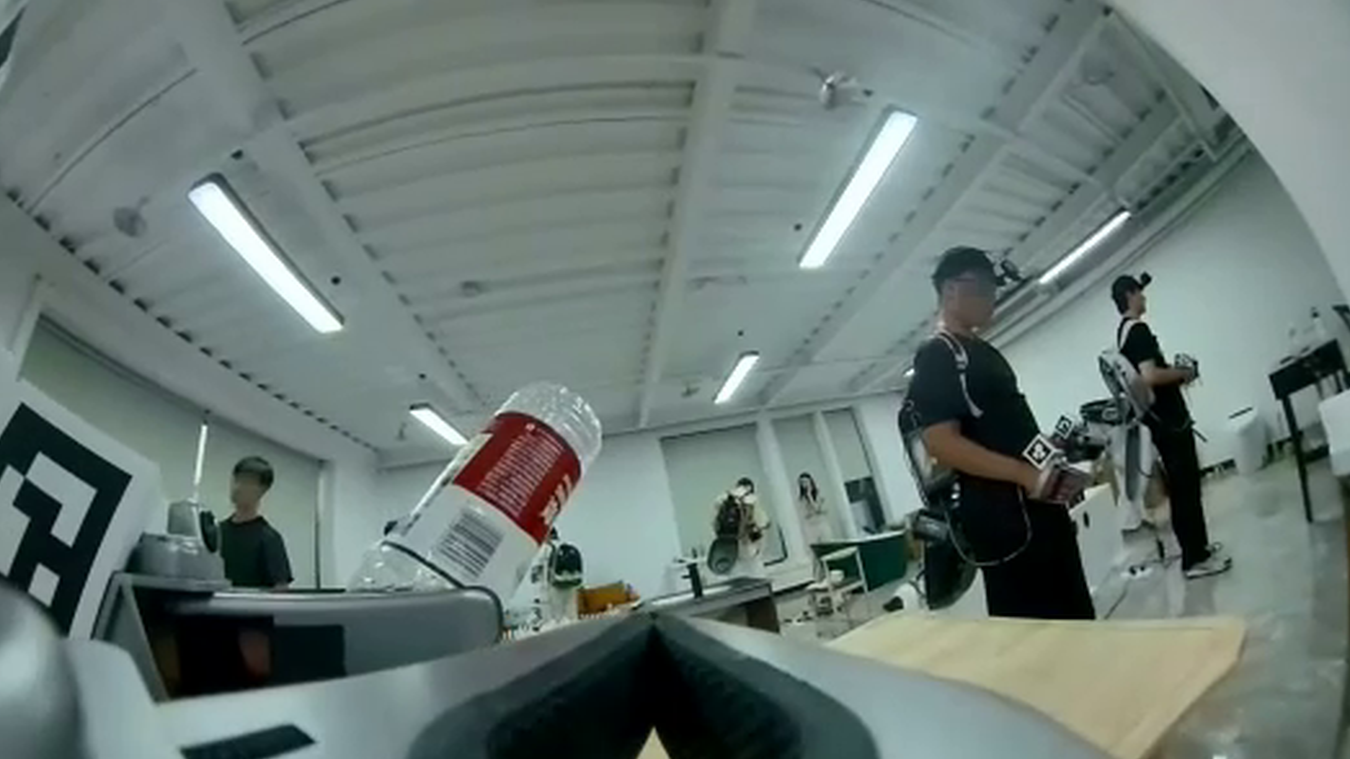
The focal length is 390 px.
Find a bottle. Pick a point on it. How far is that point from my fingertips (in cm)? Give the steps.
Where the fingertips would meet: at (627, 612), depth ≈ 10.7 cm
Bottle: at (486, 515), depth ≈ 16.0 cm
Forward = object depth − fingertip depth = 16.0 − 10.7 = 5.3 cm
Right of the fingertips ≈ -6.4 cm
Down from the fingertips ≈ -1.6 cm
Straight-line distance = √(forward² + right² + down²) = √(5.3² + (-6.4)² + (-1.6)²) = 8.5 cm
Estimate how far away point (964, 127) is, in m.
1.654
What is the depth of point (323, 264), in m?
1.814
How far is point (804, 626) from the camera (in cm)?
326.1
